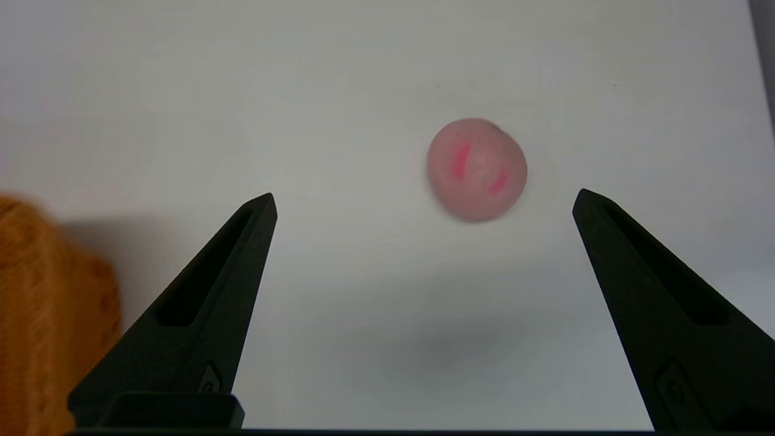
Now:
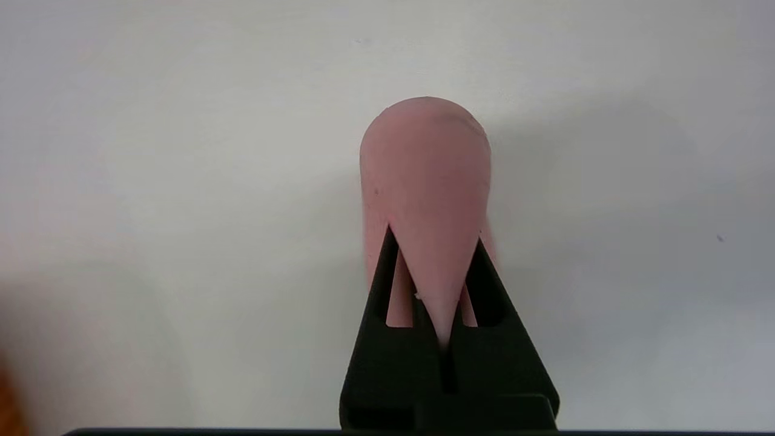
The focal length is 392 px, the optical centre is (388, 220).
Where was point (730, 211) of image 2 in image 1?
[672, 241]
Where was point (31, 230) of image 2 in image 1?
[137, 197]
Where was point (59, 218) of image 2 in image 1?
[161, 190]
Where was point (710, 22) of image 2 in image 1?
[650, 109]
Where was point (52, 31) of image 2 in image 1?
[197, 59]
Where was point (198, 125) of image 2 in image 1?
[286, 133]
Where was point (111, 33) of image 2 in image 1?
[237, 65]
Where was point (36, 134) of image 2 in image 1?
[162, 126]
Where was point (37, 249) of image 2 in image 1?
[136, 212]
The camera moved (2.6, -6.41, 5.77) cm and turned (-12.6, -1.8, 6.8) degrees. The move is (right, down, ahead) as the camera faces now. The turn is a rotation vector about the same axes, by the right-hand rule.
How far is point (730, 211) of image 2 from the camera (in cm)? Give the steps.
Same point in image 1: (672, 241)
Lens distortion: small
Corrected for the turn = (672, 241) rotated by (12.6, 1.8, -6.8) degrees = (693, 117)
Parallax in y = 117 - 211 = -94 px
Pixels from centre = 117 - 220 = -103 px
Depth = (focal length * move down - pixels from centre * move ahead) / parallax = (392 * (-6.41) - (-103) * 5.77) / (-94) = (-2512.72 - (-594.31)) / (-94) = -1918.41 / (-94) = 20.4 cm
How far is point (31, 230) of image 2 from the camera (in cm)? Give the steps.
Same point in image 1: (137, 197)
Lens distortion: small
Corrected for the turn = (137, 197) rotated by (12.6, 1.8, -6.8) degrees = (141, 140)
Parallax in x = 141 - 31 = 110 px
Pixels from centre = 141 - 388 = -247 px
Depth = (focal length * move right - pixels from centre * move ahead) / parallax = (392 * 2.6 - (-247) * 5.77) / 110 = (1019.2 - (-1425.19)) / 110 = 2444.39 / 110 = 22.2 cm
